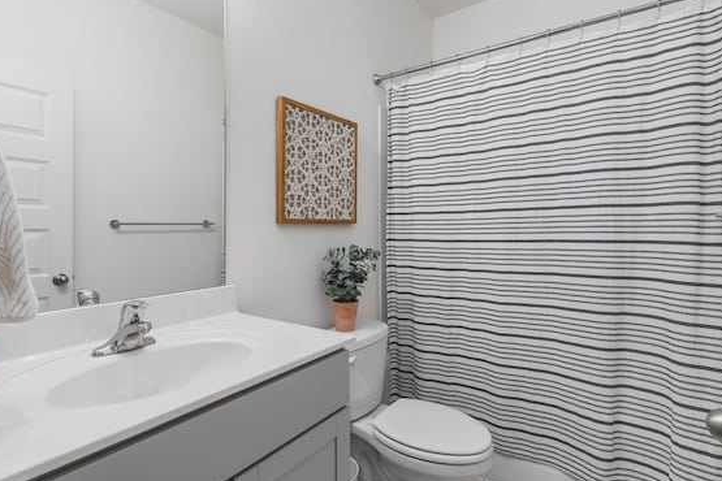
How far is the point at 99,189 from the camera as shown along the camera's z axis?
3.19 ft

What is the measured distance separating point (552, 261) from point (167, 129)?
1.45 metres

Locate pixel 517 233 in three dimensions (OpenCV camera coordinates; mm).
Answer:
(652, -31, 1609)

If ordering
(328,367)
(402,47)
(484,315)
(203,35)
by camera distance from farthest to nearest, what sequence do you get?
(402,47), (484,315), (203,35), (328,367)

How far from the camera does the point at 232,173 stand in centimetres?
127

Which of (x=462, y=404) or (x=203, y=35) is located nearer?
(x=203, y=35)

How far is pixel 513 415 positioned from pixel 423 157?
121 cm

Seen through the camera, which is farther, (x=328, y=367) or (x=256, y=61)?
(x=256, y=61)

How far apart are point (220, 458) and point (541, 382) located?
4.38 ft

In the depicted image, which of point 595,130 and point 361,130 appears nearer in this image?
point 595,130

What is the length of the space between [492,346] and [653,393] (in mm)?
558

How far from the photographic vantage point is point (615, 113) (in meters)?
1.40

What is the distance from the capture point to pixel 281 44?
1.42 m

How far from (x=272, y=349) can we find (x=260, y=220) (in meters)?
0.58

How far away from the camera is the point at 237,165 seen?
4.23ft

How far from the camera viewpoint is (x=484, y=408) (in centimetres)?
172

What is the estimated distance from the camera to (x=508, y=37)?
2.16m

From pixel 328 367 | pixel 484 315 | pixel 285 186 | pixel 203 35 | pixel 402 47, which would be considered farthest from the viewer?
pixel 402 47

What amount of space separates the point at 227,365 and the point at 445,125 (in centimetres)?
139

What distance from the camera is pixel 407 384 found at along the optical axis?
1.94 m

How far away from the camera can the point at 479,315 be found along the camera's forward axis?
1.71m

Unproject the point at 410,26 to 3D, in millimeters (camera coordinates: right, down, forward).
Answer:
(287, -1247, 2206)

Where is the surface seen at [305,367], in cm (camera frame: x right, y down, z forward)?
(-13, 29, 88)
